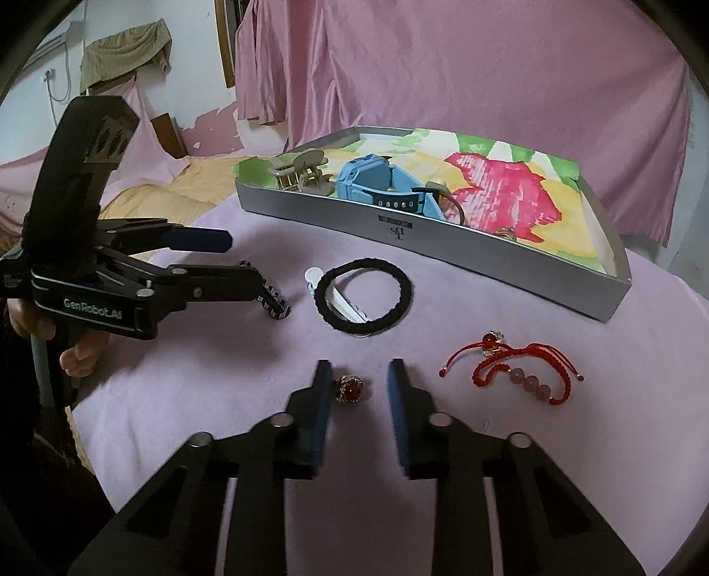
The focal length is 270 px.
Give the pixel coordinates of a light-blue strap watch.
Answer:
(377, 184)

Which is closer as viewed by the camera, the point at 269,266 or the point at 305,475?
the point at 305,475

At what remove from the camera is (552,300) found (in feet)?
0.481

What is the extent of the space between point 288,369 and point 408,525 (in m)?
0.095

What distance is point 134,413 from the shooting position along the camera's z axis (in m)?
0.113

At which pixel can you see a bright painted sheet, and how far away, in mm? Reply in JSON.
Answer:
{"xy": [506, 198], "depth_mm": 242}

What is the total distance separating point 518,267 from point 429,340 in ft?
0.234

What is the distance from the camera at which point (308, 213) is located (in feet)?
0.687

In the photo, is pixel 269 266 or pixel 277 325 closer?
pixel 277 325

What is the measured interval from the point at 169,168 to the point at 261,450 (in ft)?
7.636

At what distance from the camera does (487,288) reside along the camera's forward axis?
158 mm

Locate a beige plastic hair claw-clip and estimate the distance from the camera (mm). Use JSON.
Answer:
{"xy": [301, 175], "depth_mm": 234}

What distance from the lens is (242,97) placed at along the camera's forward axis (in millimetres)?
1165

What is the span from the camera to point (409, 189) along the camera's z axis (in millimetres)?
210

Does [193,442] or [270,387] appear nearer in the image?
[193,442]

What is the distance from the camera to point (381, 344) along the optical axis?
14.0 centimetres

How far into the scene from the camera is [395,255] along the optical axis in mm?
185

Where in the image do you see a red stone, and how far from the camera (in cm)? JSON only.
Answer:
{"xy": [350, 388], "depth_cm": 11.9}

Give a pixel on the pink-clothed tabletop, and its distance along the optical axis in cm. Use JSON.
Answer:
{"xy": [222, 399], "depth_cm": 12.3}

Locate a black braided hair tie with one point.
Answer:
(364,295)

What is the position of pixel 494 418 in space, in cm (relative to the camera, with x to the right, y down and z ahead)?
(6.4, 5.5, 10.6)

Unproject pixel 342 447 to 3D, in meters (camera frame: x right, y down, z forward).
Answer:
(-0.006, 0.064, 0.105)

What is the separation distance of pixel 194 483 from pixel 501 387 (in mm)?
131
